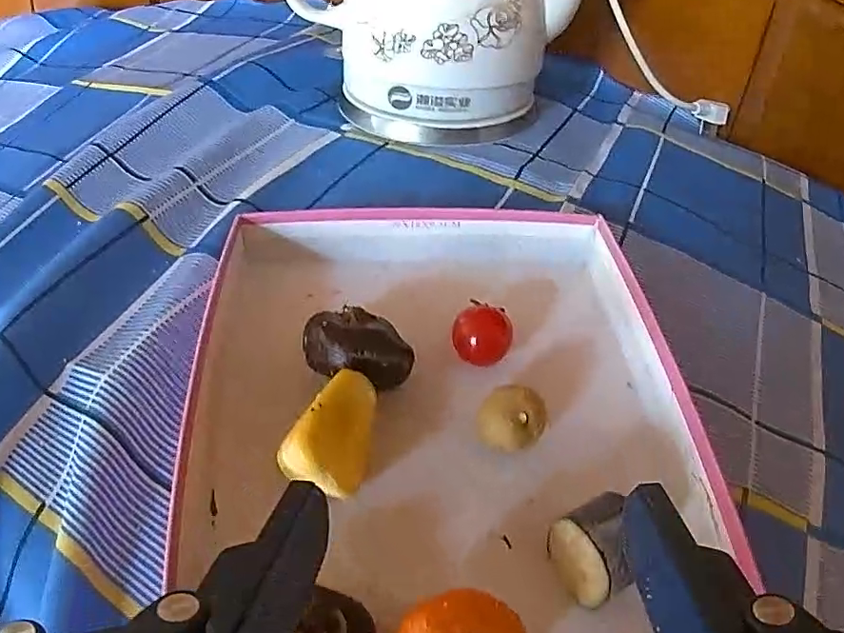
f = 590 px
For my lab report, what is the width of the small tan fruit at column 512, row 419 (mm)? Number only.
26
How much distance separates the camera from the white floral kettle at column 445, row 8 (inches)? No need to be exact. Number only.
13
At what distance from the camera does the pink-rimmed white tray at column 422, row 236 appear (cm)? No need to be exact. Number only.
29
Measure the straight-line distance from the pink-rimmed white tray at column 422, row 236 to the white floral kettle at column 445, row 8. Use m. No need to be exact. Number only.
0.16
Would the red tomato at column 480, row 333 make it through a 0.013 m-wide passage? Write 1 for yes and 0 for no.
0
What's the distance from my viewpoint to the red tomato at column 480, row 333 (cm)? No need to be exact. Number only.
24
